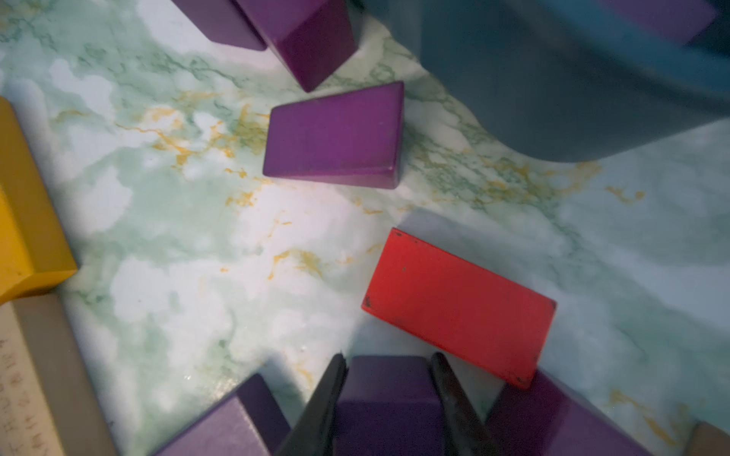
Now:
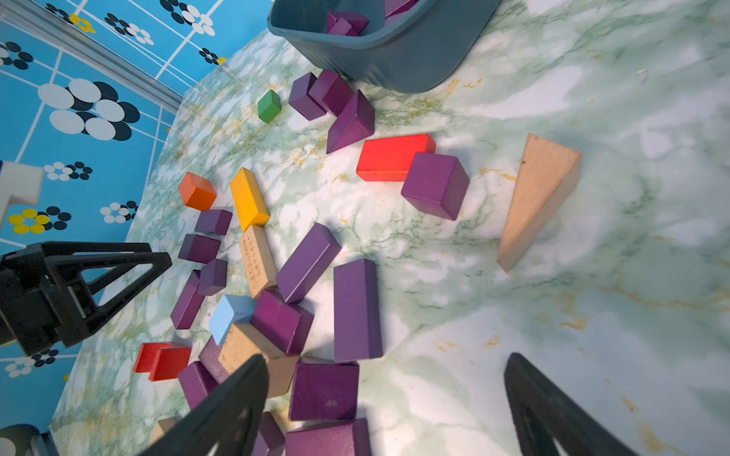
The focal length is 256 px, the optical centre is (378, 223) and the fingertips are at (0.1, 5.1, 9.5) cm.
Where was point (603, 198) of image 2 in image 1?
out of view
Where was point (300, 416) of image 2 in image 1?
out of view
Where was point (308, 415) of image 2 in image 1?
out of view
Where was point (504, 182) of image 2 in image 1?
[645, 434]
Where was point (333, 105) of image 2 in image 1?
[299, 52]
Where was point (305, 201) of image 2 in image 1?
[196, 277]
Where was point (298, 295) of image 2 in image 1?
out of view
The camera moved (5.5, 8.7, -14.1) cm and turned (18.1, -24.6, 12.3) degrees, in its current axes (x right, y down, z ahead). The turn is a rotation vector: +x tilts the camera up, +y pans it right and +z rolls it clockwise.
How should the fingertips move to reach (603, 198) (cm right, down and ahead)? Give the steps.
In image 1: out of view, so can't triangulate
Depth ≈ 13.0 cm
Right of the camera = (x - centre x) × depth / focal length = (603 - 378) × 13.0 / 256 = 11.4 cm
Down from the camera = (y - centre y) × depth / focal length = (198 - 223) × 13.0 / 256 = -1.3 cm
From the fingertips = (right, down, depth) - fingertips = (11.4, -1.3, 13.0) - (0.1, 5.1, 9.5) = (11.3, -6.4, 3.5) cm
Between the fingers? no
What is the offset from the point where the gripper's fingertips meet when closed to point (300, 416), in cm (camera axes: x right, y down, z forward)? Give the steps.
In image 1: out of view, so can't triangulate
Depth ≈ 15.5 cm
Right of the camera ≈ -4.8 cm
Down from the camera ≈ 11.0 cm
From the fingertips = (right, down, depth) - fingertips = (-4.8, 11.0, 15.5) - (0.1, 5.1, 9.5) = (-4.9, 5.9, 6.0) cm
Between the fingers? no
